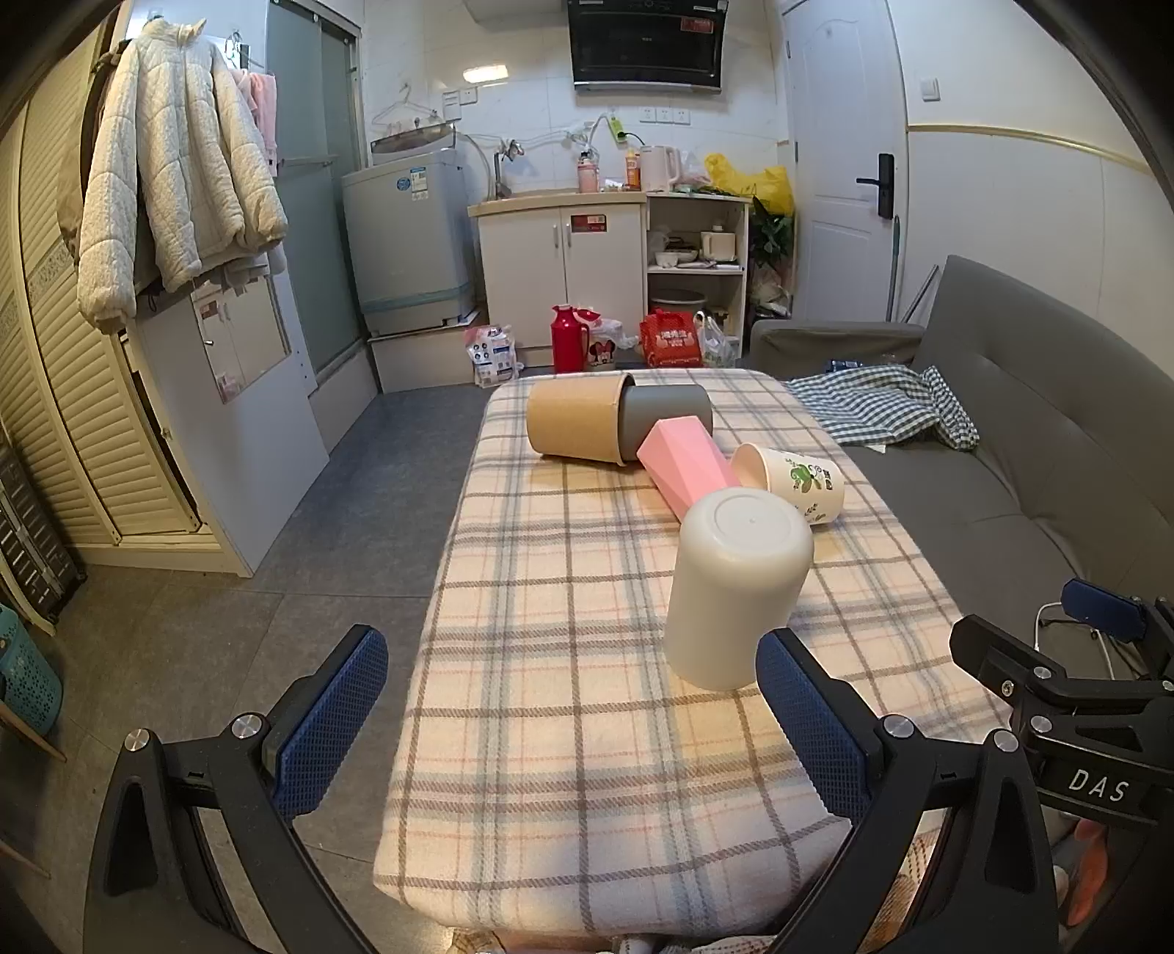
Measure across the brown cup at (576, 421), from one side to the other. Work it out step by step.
Actual span ≈ 7.4 cm
Opposite edges: (572, 456), (582, 376)
Span in pixels = √((582 − 572)² + (456 − 376)²) = 81 px
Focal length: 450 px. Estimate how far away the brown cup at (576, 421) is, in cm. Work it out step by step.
Distance from the camera = focal length × actual span ÷ span in pixels = 450 × 7.4 ÷ 81 = 41.1 cm
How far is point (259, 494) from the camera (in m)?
1.095
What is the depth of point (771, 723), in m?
0.215
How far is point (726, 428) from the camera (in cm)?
47.3
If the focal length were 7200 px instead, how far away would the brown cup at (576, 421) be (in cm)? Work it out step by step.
Distance from the camera = focal length × actual span ÷ span in pixels = 7200 × 7.4 ÷ 81 = 657.8 cm
